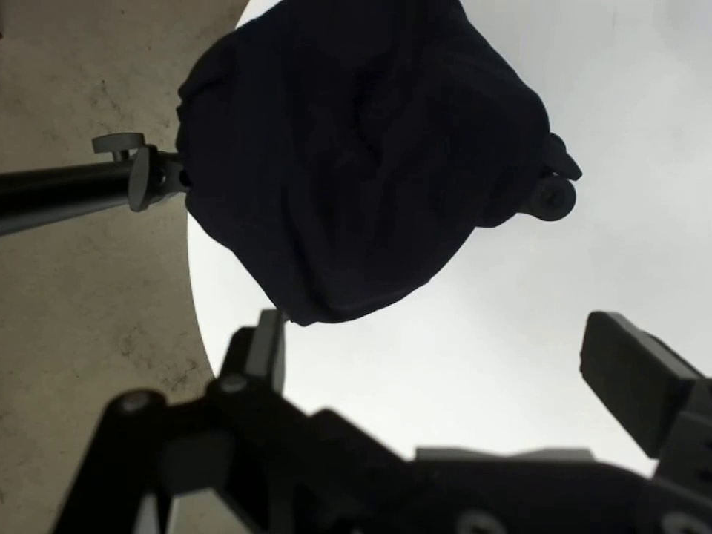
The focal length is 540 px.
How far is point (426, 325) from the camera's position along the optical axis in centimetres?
59.6

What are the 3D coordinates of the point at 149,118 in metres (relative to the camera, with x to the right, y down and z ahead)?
(-0.528, -0.380, 1.365)

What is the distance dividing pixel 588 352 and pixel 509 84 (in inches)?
6.24

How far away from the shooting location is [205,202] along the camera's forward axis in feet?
1.043

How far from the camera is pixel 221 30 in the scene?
51.08 inches

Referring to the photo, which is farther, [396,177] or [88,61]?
[88,61]

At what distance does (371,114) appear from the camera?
0.935 ft

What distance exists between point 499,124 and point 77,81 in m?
1.401

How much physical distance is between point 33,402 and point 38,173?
5.051 feet

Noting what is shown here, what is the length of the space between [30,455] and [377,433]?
1.407 meters

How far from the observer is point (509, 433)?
618 millimetres

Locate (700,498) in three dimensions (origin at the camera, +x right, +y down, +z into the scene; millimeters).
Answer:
(49, 33, 80)

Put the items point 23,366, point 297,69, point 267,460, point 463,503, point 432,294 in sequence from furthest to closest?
point 23,366 → point 432,294 → point 297,69 → point 267,460 → point 463,503

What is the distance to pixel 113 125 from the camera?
1.378 m

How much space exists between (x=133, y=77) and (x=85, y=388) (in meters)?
0.857

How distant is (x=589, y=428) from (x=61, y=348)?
137.1 centimetres

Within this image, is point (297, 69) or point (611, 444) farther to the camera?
point (611, 444)

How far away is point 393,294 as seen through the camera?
0.309 metres

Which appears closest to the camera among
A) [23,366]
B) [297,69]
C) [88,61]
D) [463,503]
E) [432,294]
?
[463,503]

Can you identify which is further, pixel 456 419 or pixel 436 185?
pixel 456 419

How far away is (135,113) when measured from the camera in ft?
4.481

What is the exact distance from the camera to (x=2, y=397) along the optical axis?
152.4 centimetres

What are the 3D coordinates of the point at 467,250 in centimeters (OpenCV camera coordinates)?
(11.5, -1.7, 57.0)
